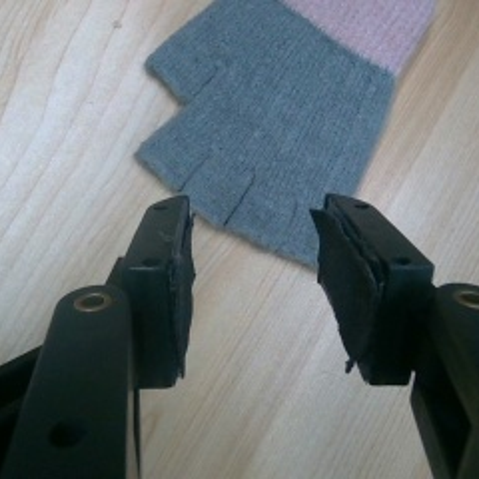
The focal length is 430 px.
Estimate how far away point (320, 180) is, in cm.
19.0
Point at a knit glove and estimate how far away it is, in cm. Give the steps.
Pixel: (278, 68)
Endpoints: (164, 45), (377, 136)
Span in pixels = sqrt((377 - 164)^2 + (136 - 45)^2) = 232 px
True span: about 10.5 cm
Distance = focal length * true span / span in pixels = 430 * 10.5 / 232 = 19.5 cm
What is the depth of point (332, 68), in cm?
19.7
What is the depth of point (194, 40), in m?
0.196
